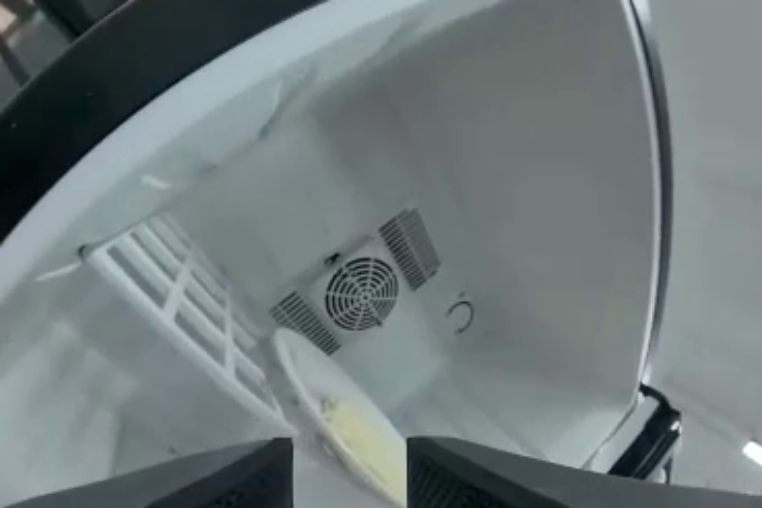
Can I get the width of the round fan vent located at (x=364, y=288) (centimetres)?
8

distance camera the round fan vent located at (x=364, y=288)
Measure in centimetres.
32

